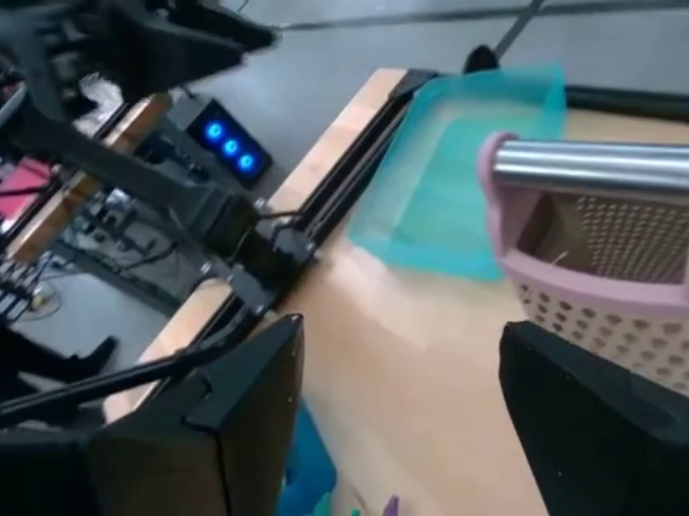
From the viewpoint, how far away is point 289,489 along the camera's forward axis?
1.366 ft

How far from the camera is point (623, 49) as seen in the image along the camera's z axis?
1665mm

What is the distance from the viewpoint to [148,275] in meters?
2.110

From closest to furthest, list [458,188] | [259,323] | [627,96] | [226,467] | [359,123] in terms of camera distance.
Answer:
[226,467], [627,96], [458,188], [259,323], [359,123]

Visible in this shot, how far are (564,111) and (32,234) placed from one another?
167.1 centimetres

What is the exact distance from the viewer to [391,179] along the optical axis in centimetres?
60.0

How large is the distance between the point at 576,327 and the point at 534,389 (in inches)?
7.97

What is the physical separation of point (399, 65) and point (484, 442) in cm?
239.9

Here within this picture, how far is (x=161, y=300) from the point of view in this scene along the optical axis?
1922 millimetres

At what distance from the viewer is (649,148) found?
0.189 m

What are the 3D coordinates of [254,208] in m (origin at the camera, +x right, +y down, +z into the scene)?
(-0.118, -0.066, 0.622)

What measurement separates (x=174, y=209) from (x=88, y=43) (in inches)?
11.97

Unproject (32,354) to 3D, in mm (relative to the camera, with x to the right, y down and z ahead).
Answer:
(-1472, 457, 2240)

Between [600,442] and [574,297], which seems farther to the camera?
[574,297]

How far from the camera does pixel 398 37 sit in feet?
8.669

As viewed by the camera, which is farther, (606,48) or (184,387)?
(606,48)

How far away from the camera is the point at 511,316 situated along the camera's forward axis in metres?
0.443

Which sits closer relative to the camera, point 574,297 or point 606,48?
point 574,297

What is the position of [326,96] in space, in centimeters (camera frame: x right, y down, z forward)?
(-10.4, -94.9, 273.5)

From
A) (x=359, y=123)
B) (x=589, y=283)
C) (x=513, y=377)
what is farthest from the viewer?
(x=359, y=123)

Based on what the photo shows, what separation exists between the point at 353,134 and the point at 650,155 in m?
0.616

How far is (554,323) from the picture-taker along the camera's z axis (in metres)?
0.277

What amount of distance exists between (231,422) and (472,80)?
60.8cm
